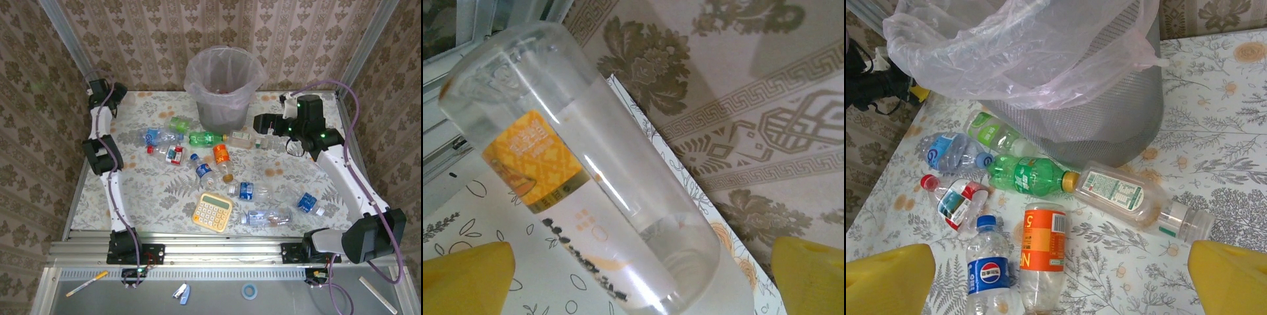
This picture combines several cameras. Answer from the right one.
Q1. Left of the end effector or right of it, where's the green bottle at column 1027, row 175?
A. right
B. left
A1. B

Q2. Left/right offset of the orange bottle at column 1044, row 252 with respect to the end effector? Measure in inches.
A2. 0.7 in left

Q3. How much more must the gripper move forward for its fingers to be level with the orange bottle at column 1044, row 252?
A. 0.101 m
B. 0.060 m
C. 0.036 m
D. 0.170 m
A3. D

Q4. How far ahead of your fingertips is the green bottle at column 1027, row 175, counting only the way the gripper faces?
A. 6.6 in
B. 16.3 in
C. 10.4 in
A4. C

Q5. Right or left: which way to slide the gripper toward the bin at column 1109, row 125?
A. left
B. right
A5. B

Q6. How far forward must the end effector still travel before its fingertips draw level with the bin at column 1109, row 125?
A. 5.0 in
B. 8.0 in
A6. B

